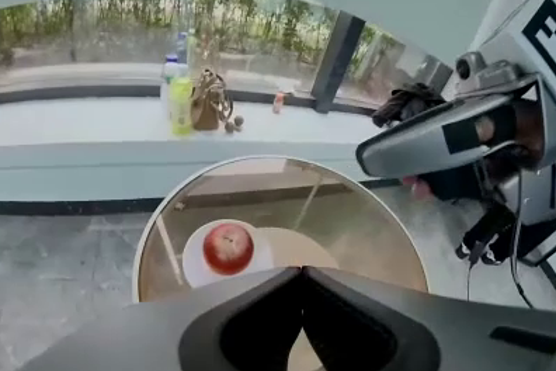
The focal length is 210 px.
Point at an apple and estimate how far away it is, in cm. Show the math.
Pixel: (226, 245)
Opposite edges: (202, 248), (253, 248)
Apparent span = 253 - 202 = 51 px
True span ≈ 8.0 cm
Distance = focal length * true span / apparent span = 210 * 8.0 / 51 = 32.9 cm
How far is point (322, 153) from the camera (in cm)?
102.5
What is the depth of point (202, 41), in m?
0.845
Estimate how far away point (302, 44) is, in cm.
103.5
